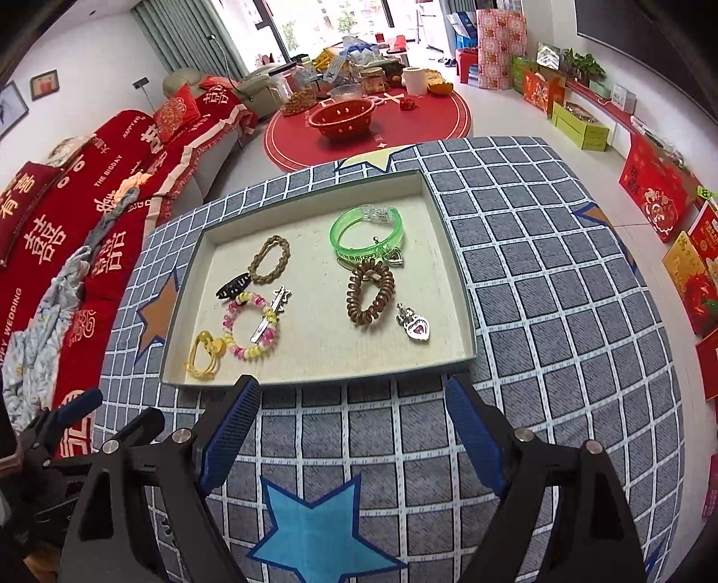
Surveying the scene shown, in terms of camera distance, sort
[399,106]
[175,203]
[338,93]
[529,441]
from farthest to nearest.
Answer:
[175,203], [338,93], [399,106], [529,441]

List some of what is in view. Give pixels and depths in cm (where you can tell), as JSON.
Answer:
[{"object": "brown coil tie", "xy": [369, 294]}, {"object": "green bangle", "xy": [366, 233]}, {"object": "heart pendant", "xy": [414, 324], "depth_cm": 21.6}, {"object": "shallow cream-lined tray", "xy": [318, 351], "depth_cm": 23.1}, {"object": "pink-and-yellow bead bracelet", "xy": [251, 324]}]

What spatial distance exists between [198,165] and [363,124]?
109.9cm

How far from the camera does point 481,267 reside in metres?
0.230

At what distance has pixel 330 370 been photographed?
0.220 meters

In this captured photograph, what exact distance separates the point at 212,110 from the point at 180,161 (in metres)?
0.703

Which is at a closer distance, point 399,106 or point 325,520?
point 325,520

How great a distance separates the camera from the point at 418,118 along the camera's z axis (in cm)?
61.0

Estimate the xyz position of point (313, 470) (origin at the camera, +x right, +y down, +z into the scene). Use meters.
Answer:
(-0.029, 0.127, 0.186)

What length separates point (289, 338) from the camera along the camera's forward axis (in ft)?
0.800

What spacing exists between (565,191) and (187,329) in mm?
485

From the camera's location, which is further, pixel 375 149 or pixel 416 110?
pixel 416 110

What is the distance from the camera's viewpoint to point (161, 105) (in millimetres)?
1554

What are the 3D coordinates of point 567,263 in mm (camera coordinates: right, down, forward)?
(207, -41, 204)

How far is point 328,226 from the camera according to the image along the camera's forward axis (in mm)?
299

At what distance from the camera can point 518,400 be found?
170 millimetres

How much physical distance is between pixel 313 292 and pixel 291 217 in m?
0.121

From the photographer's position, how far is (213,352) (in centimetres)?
24.9
